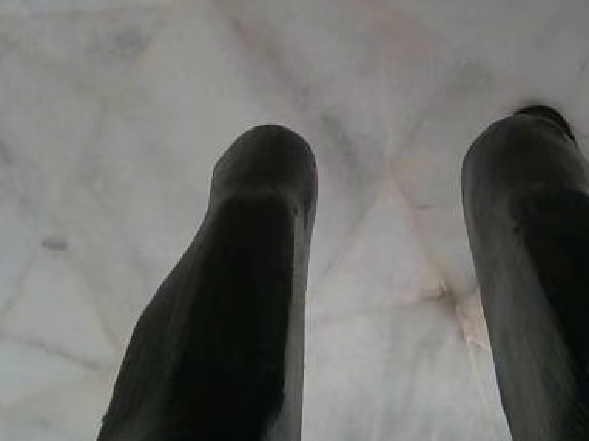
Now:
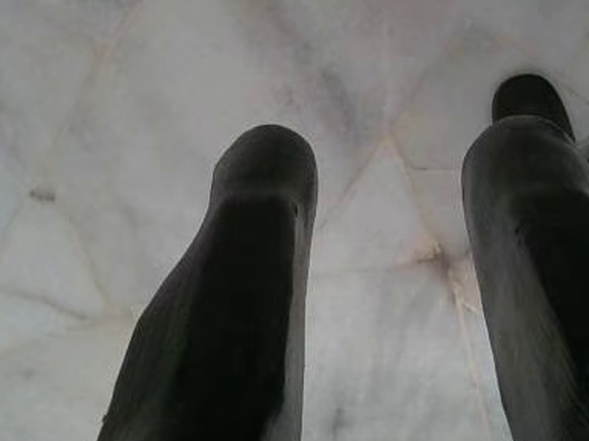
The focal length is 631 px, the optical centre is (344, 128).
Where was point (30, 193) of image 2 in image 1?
[42, 243]
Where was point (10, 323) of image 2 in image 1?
[25, 372]
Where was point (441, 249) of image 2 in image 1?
[448, 286]
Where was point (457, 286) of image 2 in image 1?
[465, 322]
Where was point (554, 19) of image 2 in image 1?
[548, 54]
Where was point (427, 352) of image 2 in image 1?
[439, 390]
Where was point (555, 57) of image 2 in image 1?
[552, 92]
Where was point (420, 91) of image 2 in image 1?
[419, 130]
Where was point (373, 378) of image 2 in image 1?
[386, 418]
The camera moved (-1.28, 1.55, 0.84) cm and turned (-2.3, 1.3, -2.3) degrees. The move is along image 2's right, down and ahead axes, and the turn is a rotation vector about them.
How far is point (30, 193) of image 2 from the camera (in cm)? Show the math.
In image 1: (42, 243)
Lens distortion: small
Corrected for the turn = (42, 243) rotated by (2.3, -1.3, 2.3) degrees = (22, 206)
Shift in y = 206 − 193 = 13 px
Pixels from centre = 206 − 128 = 78 px
Depth = (focal length × move down − pixels from centre × move ahead) / shift = (631 × 1.55 − 78 × 0.84) / 13 = (978.05 − 65.52) / 13 = 912.53 / 13 = 70.2 cm
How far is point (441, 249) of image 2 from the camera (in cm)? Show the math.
In image 1: (448, 286)
Lens distortion: small
Corrected for the turn = (448, 286) rotated by (2.3, -1.3, 2.3) degrees = (427, 263)
Shift in x = 427 − 441 = -14 px
Pixels from centre = 427 − 344 = 83 px
Depth = (focal length × move right − pixels from centre × move ahead) / shift = (631 × (-1.28) − 83 × 0.84) / (-14) = (-807.68 − 69.72) / (-14) = -877.4 / (-14) = 62.7 cm
